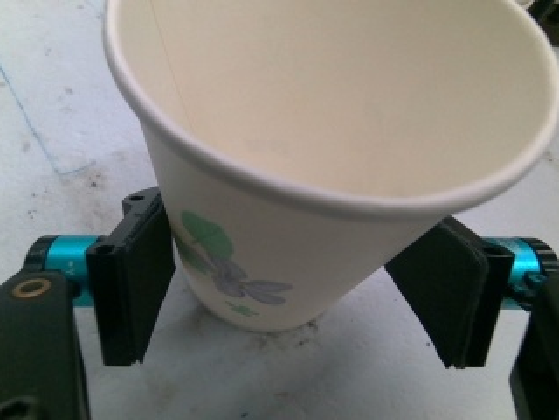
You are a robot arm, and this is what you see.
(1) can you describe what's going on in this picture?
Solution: a white paper cup with a green and purple plant design sits between two black gripper fingers with teal parts. the surface underneath is whitish and a bit dirty, with some faint blue lines on the left. the cup is open at the top and looks empty as far as you can see.
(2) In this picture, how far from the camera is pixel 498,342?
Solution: 11.2 cm
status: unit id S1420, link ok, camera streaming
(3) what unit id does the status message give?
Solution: S1420
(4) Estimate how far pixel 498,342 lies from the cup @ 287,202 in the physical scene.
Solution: 10.1 cm
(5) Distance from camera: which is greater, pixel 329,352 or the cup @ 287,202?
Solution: pixel 329,352
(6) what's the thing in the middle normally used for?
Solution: holding drinks
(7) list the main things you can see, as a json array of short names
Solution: ["paper cup", "two black gripper fingers", "white work surface"]
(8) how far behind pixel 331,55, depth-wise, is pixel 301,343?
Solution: 2.8 cm
